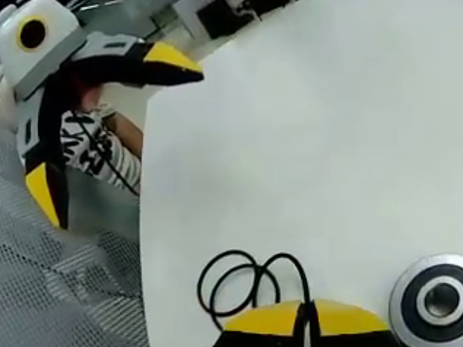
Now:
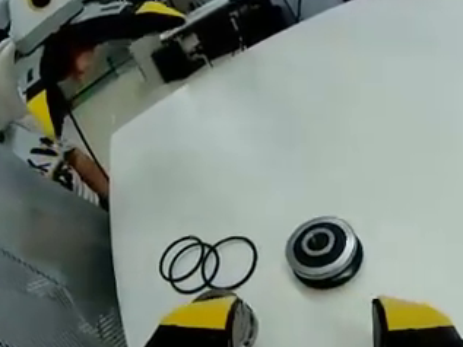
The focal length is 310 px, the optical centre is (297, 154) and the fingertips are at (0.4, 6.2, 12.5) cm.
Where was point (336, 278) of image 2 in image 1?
out of view
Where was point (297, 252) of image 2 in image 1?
[406, 313]
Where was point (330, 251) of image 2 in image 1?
[459, 320]
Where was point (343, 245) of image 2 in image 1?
out of view
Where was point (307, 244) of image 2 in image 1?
[424, 303]
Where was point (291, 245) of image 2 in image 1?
[398, 298]
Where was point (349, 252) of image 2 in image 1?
out of view
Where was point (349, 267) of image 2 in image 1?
out of view
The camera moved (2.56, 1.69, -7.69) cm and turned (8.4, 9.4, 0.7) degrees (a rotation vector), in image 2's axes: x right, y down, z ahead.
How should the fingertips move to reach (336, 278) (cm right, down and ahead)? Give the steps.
Same point in image 1: out of view, so can't triangulate
Depth ≈ 15.8 cm
Right of the camera ≈ 2.1 cm
Down from the camera ≈ 6.7 cm
Offset = (right, down, depth) − fingertips = (2.1, 6.7, 15.8) − (0.4, 6.2, 12.5) = (1.7, 0.5, 3.3) cm
Between the fingers? no
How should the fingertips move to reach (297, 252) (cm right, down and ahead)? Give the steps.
Same point in image 1: (406, 313)
Lens distortion: too large to triangulate
Depth ≈ 17.0 cm
Right of the camera ≈ 0.0 cm
Down from the camera ≈ 5.6 cm
Offset = (right, down, depth) − fingertips = (0.0, 5.6, 17.0) − (0.4, 6.2, 12.5) = (-0.4, -0.6, 4.5) cm
Between the fingers? no
